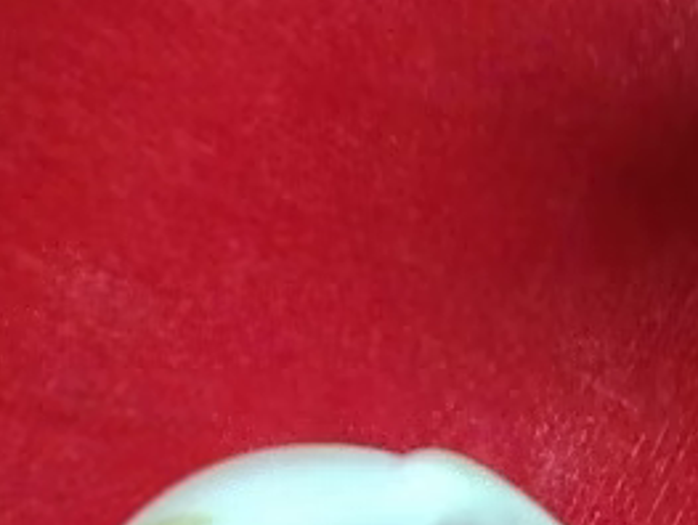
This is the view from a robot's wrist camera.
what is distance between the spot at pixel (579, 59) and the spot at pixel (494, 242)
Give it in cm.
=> approximately 3.2 centimetres
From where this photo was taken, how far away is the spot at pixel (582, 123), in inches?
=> approximately 10.1 inches
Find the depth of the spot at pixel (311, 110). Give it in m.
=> approximately 0.256 metres
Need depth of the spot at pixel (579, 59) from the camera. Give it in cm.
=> approximately 25.7 centimetres
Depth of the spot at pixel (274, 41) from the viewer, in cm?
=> approximately 25.6 centimetres
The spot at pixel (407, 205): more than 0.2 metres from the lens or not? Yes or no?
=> yes
